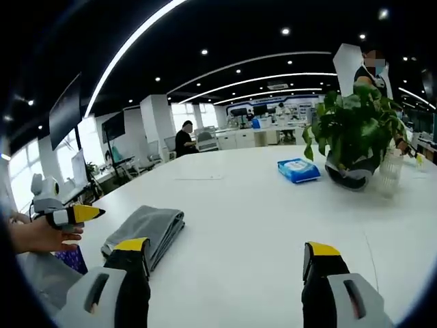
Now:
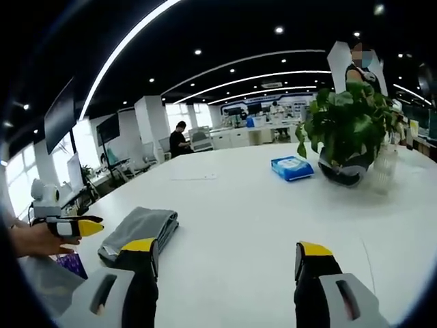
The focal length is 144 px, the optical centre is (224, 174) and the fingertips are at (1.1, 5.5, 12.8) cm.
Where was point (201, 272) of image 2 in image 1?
[206, 272]
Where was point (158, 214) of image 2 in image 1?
[164, 213]
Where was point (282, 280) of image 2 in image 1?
[288, 280]
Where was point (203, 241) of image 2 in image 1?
[210, 241]
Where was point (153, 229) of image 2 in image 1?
[159, 228]
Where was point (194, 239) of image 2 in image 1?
[199, 238]
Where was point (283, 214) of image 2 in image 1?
[289, 216]
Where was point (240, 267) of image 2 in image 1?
[246, 267]
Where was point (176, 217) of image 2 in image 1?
[182, 217]
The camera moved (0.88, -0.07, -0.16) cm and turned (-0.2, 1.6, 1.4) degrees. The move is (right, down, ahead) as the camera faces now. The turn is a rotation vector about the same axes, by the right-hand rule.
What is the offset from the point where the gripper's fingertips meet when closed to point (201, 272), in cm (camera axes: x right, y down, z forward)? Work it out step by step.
Same point in image 1: (206, 272)
Lens distortion: too large to triangulate
Depth ~ 19.5 cm
Right of the camera ~ -3.9 cm
Down from the camera ~ 16.1 cm
From the fingertips = (right, down, depth) - fingertips = (-3.9, 16.1, 19.5) - (1.1, 5.5, 12.8) = (-5.0, 10.6, 6.7) cm
Would the fingertips close on that exact spot? no
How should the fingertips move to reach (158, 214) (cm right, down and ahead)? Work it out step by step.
Same point in image 1: (164, 213)
Lens distortion: small
With the camera's turn undone = (164, 213) rotated by (0.2, -1.6, -1.4) degrees = (160, 214)
Parallax in x = 160 - 158 = 2 px, too small to triangulate
Depth ~ 31.4 cm
Right of the camera ~ -16.1 cm
Down from the camera ~ 9.5 cm
From the fingertips = (right, down, depth) - fingertips = (-16.1, 9.5, 31.4) - (1.1, 5.5, 12.8) = (-17.2, 4.0, 18.6) cm
Would the fingertips close on that exact spot? no
